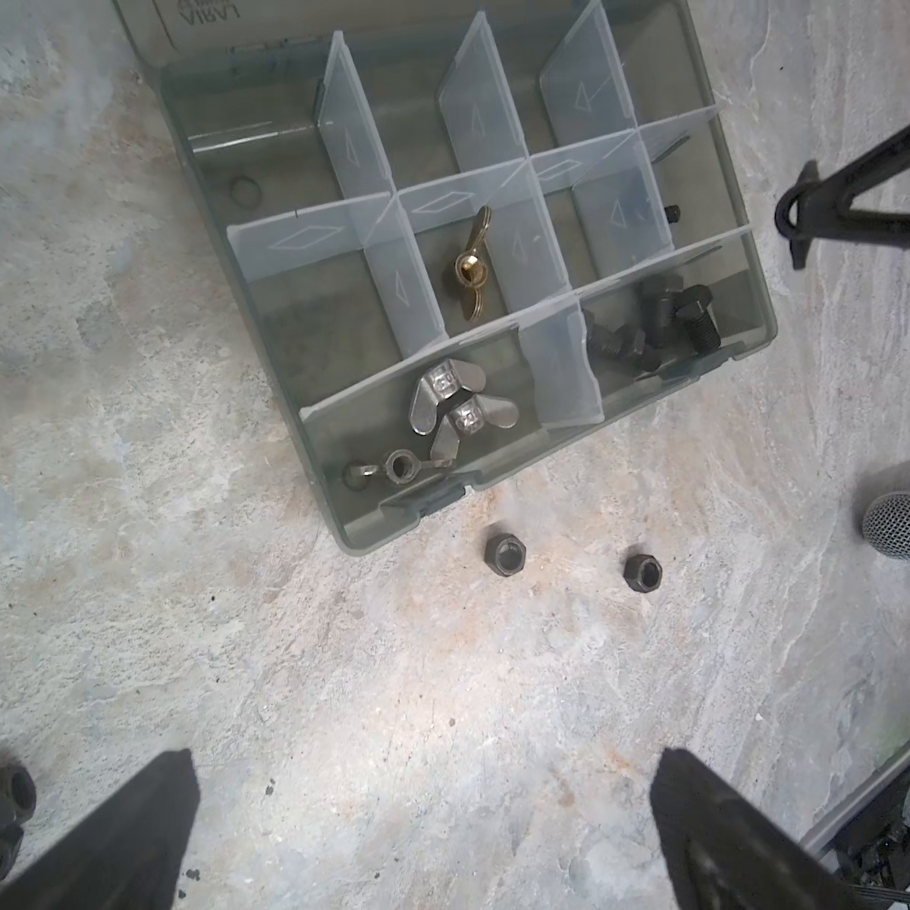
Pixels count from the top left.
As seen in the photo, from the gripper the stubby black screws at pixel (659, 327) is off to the right.
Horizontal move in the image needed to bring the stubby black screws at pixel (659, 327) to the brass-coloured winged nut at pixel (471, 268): left.
